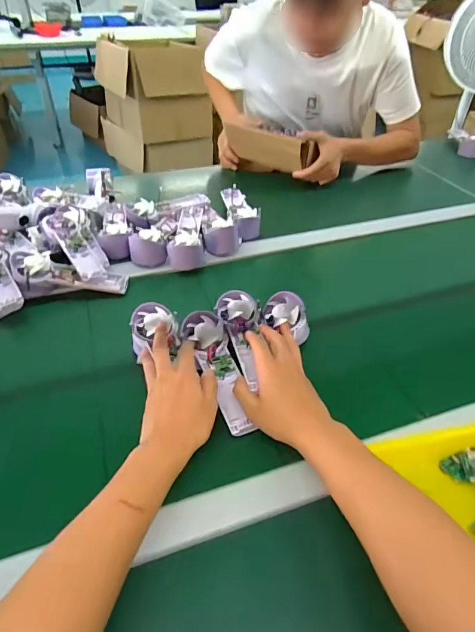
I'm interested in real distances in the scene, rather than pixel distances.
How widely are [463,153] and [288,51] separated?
0.568m

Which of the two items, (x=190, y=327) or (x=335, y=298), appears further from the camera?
(x=335, y=298)

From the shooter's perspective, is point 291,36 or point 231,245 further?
point 291,36

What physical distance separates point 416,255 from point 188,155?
5.436 feet

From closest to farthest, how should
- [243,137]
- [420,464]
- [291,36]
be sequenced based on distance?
[420,464], [291,36], [243,137]

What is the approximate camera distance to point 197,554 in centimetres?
47.2

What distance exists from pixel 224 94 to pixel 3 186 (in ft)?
1.942

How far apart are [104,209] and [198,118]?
60.69 inches

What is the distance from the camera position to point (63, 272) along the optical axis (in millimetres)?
660

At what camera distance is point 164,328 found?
1.699ft

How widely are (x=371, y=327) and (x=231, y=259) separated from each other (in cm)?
40.8

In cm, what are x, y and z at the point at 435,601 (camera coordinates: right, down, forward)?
(12.5, 18.0, 25.6)

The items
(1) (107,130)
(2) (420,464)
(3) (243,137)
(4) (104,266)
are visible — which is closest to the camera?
(2) (420,464)

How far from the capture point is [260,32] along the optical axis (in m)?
0.916

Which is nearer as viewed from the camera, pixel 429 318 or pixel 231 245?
pixel 231 245

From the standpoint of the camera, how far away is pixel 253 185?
106.3cm

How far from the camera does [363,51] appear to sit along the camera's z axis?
91.5 centimetres

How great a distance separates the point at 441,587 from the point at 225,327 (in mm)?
364

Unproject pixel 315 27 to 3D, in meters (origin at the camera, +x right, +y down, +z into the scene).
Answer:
(0.155, -0.573, 0.804)

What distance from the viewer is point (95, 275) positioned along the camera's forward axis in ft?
2.132

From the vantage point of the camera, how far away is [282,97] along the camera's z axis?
3.285ft

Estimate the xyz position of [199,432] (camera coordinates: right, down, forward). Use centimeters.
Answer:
(-4.0, 12.3, 42.5)

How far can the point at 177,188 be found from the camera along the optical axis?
2.785m
